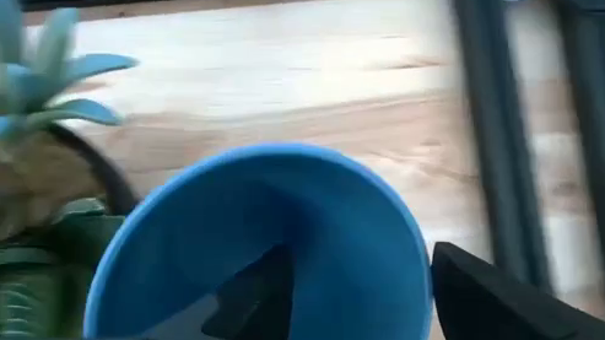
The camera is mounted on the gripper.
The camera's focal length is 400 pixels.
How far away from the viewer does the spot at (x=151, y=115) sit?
0.223 metres
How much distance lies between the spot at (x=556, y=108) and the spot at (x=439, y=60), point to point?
0.070 metres
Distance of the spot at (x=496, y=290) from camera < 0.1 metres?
Yes
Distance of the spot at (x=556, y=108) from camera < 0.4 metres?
Yes
